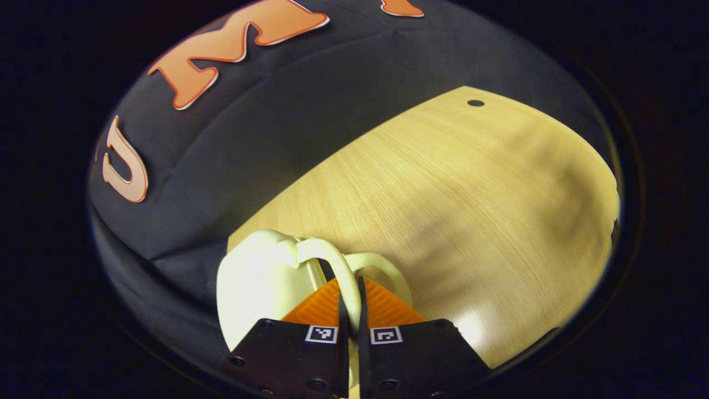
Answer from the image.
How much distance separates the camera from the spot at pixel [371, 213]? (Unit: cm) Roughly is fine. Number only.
32
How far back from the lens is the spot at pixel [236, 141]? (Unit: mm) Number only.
264
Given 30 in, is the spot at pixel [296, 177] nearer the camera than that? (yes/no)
yes
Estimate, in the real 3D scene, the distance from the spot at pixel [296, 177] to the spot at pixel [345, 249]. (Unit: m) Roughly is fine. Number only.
0.23
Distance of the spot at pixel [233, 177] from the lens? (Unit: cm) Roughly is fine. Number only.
32
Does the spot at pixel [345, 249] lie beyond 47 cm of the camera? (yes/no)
no
